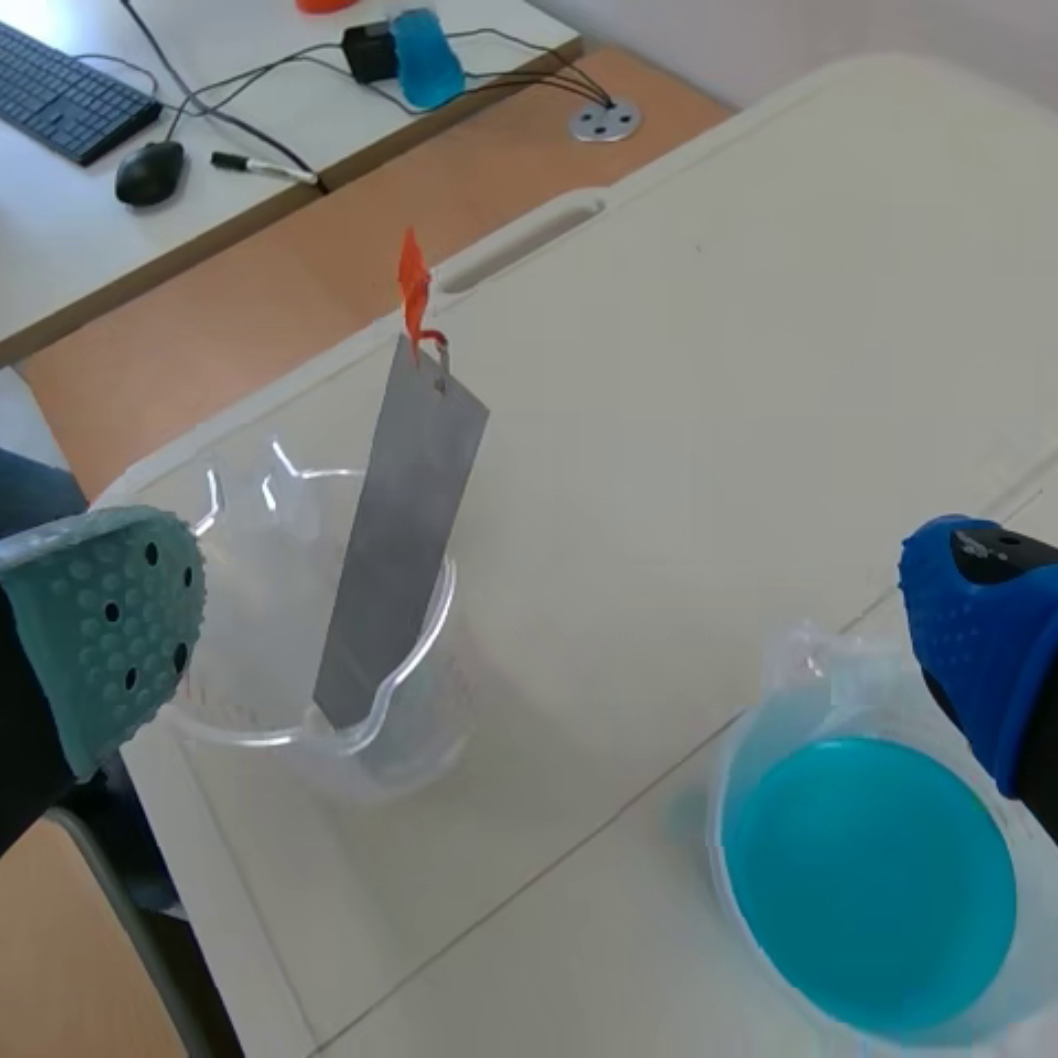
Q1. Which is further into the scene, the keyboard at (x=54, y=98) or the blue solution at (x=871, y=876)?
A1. the keyboard

